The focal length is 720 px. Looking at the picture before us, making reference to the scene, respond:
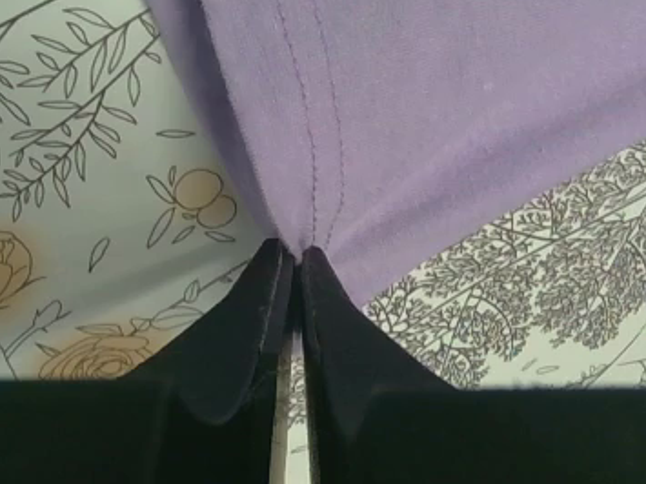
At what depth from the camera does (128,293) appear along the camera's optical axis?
0.154 metres

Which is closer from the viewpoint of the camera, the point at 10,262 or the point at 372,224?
the point at 10,262

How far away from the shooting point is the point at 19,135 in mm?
125

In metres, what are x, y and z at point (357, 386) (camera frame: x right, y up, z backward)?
(0.004, -0.015, -0.078)

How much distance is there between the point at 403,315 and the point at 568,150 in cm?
6.0

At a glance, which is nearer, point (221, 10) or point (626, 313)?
point (221, 10)

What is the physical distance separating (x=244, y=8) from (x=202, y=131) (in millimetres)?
26

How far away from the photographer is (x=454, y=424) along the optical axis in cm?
3.4

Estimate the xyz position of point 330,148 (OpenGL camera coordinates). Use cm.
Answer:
(0.1, 2.0, -14.8)

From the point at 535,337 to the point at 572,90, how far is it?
86 millimetres

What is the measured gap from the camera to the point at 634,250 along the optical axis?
220 mm

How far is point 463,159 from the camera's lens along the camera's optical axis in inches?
6.54

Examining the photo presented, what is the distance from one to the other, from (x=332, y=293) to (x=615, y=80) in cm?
10.4

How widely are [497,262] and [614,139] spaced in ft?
0.146

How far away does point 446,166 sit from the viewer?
16.5cm

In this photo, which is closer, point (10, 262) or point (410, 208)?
point (10, 262)

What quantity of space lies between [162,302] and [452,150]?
0.074 meters

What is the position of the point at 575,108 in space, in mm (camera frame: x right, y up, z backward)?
(62, 33, -173)

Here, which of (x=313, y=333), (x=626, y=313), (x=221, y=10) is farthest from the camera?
(x=626, y=313)

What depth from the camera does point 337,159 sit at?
5.93 inches

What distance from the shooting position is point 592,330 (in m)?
0.234

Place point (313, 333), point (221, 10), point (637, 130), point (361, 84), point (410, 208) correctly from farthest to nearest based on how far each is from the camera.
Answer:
point (637, 130)
point (410, 208)
point (361, 84)
point (221, 10)
point (313, 333)

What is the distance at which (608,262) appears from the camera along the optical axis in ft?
0.715
